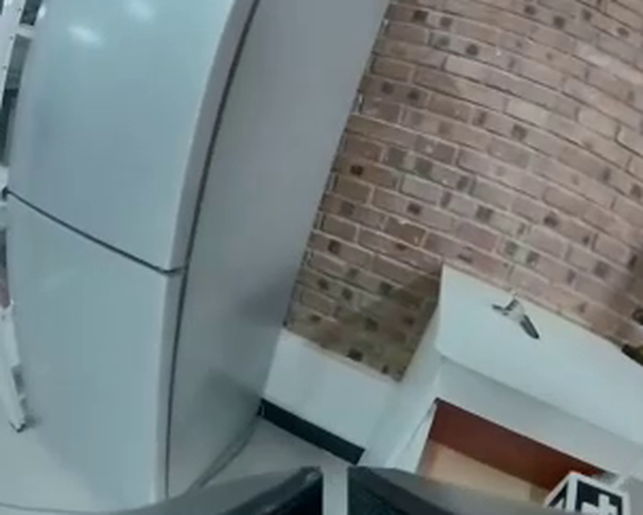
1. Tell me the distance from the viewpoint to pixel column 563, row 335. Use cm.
55.5 centimeters
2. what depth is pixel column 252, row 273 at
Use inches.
26.0 inches
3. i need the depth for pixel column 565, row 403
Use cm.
26.0 centimeters
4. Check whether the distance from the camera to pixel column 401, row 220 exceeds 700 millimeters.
Yes
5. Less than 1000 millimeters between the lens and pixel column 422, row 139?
Yes
